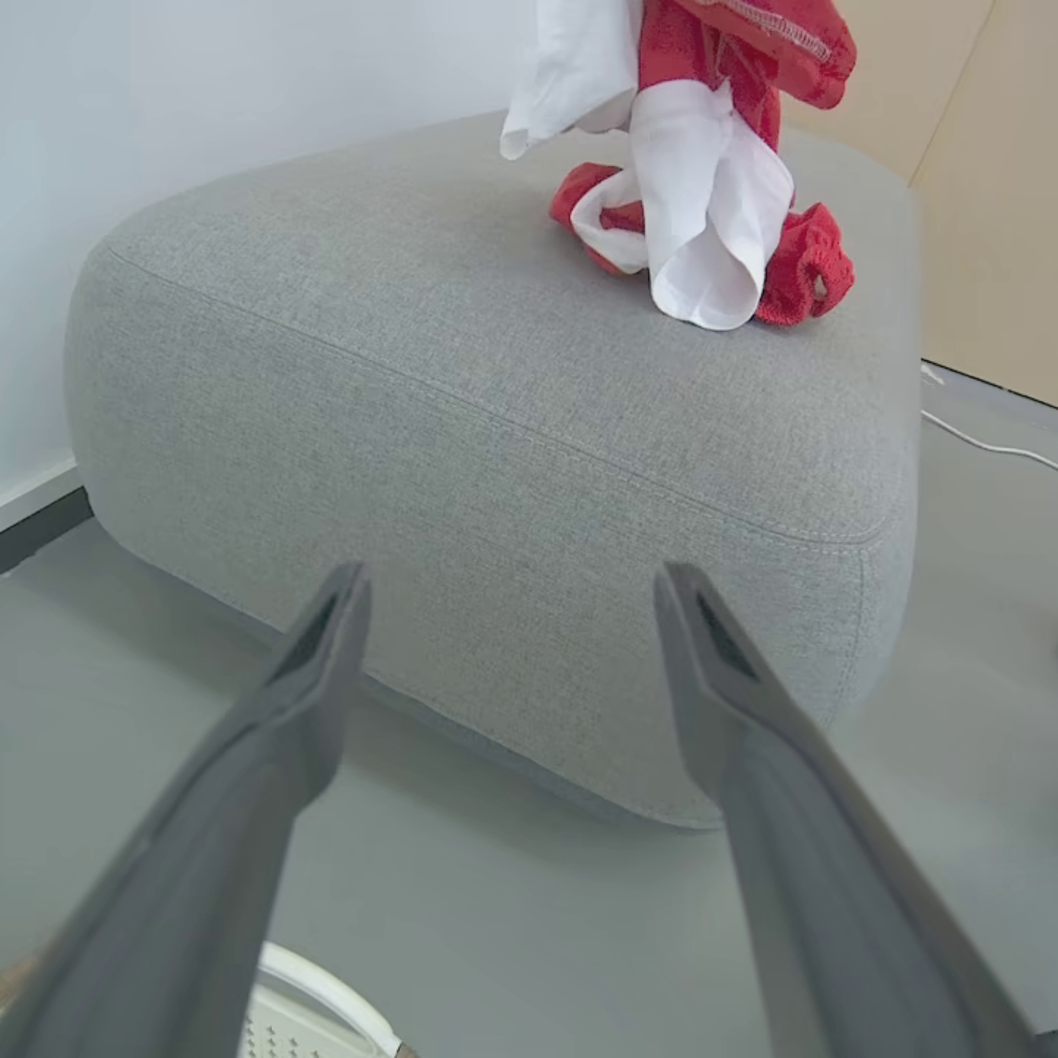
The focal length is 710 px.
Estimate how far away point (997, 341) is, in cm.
128.4
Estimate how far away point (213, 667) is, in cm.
59.2
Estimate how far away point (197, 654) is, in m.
0.597
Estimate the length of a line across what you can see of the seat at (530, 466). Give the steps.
Real size: about 53.9 cm
Edges: (71, 434), (917, 493)
Size in the image = sqrt((917 - 71)^2 + (493 - 434)^2) = 848 px
